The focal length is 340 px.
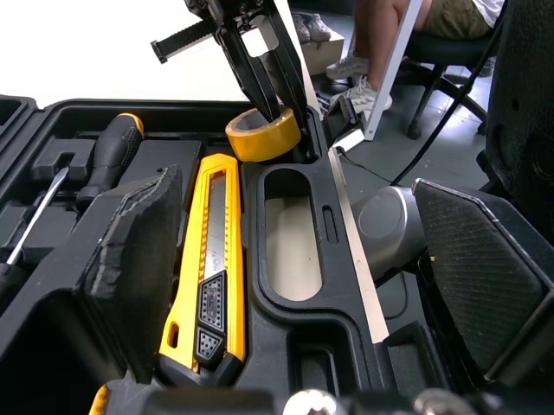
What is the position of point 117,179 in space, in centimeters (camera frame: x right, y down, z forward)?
(-9.6, -1.6, 20.7)

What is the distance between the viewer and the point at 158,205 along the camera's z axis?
76 millimetres

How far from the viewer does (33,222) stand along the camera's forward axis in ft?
0.597

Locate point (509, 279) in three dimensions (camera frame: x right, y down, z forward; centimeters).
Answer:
(4.4, 1.4, 6.4)

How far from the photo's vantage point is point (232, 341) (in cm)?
14.2

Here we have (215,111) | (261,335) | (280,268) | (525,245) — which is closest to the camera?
(525,245)

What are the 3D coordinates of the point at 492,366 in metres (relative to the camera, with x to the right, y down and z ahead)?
(0.044, 0.033, 0.069)

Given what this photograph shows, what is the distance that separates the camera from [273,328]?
147mm

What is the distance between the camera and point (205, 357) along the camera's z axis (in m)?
0.137

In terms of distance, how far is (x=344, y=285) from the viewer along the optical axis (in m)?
0.156

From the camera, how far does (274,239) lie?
205mm

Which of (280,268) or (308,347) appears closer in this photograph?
(308,347)

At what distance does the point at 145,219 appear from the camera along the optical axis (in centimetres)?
6.9

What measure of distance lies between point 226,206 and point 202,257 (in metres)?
0.037

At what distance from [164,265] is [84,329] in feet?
0.078

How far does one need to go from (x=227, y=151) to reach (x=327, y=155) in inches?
2.80

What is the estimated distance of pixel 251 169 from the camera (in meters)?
0.212

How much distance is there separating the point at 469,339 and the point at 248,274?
105 mm

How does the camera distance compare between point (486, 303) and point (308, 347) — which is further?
point (308, 347)

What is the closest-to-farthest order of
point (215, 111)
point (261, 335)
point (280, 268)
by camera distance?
1. point (261, 335)
2. point (280, 268)
3. point (215, 111)

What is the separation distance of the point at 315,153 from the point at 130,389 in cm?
16.2

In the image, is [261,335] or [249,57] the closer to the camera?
[261,335]

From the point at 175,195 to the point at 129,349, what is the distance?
40mm
